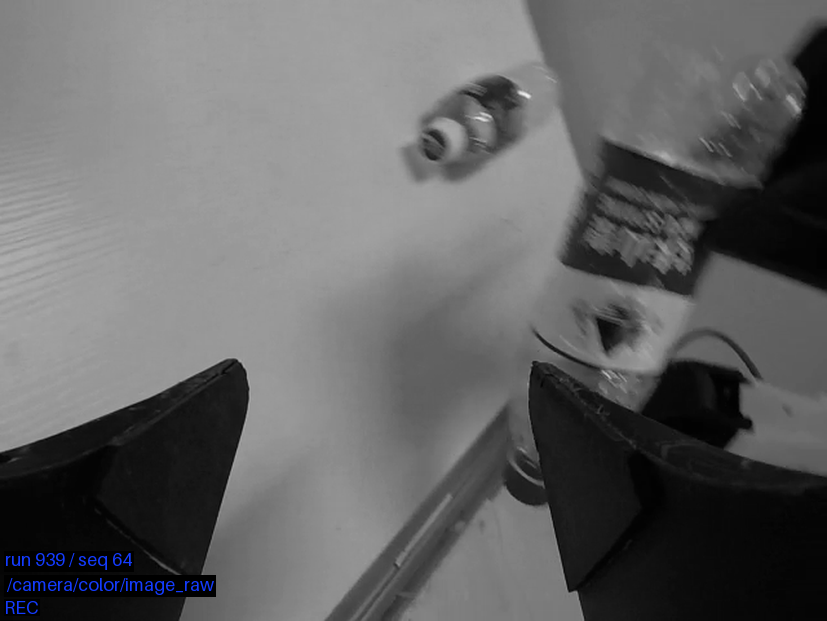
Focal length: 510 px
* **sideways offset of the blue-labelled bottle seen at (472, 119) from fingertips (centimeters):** 5.7 right
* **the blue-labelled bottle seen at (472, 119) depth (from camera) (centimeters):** 40.1
